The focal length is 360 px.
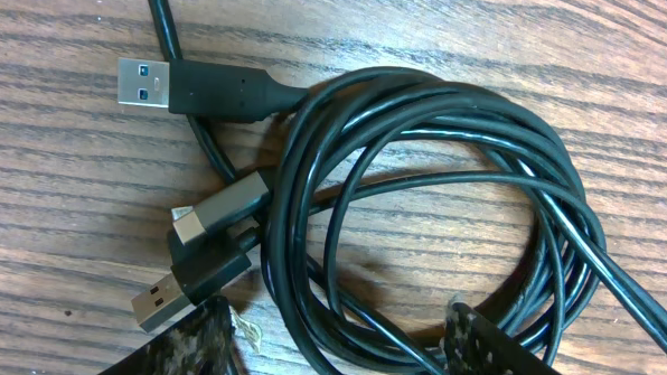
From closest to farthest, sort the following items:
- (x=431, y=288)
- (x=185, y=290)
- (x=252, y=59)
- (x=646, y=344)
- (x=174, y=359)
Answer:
(x=174, y=359), (x=185, y=290), (x=252, y=59), (x=431, y=288), (x=646, y=344)

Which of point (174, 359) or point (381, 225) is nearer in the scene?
point (174, 359)

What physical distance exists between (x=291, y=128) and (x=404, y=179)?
0.041 meters

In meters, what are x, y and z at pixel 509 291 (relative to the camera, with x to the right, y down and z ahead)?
(0.068, 0.040, 0.138)

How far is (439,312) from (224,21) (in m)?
0.122

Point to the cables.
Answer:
(299,200)

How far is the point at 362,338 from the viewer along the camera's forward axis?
0.120 meters

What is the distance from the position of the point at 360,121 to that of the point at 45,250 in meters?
0.100

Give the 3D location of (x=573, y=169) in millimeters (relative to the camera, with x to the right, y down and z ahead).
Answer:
(82, -6, 121)

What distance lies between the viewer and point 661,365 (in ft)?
0.518

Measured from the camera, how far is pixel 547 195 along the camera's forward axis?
0.394 ft

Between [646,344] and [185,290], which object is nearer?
[185,290]

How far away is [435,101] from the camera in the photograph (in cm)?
10.3

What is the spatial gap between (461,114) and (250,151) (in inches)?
2.58

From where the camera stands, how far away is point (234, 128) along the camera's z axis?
112mm

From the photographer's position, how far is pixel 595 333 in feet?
0.488

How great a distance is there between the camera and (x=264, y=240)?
0.104 m

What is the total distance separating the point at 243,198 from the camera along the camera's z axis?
0.325ft
